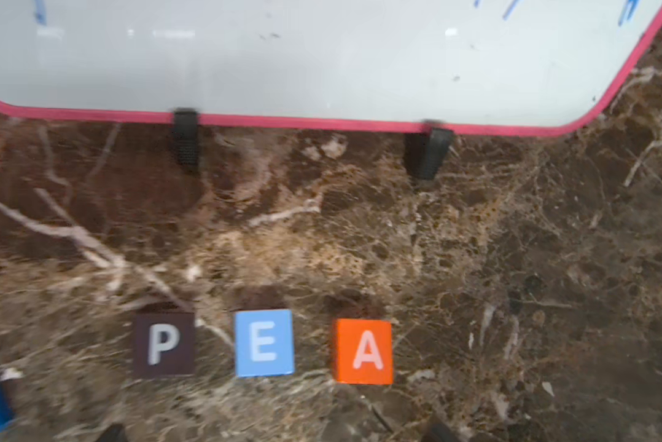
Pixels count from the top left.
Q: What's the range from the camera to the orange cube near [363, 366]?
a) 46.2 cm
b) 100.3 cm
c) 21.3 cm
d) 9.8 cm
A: c
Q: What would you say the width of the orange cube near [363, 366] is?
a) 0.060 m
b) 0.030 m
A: b
